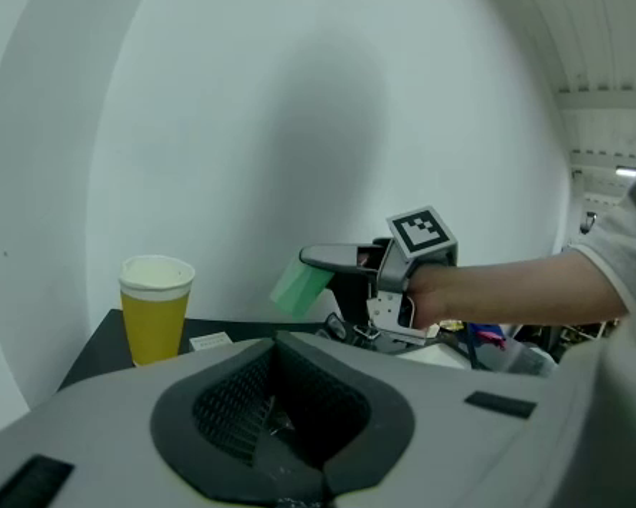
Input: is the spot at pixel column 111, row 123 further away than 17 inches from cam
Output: no
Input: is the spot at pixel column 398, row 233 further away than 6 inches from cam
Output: yes
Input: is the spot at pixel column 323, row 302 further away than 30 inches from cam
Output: no
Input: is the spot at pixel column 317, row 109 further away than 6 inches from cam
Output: yes
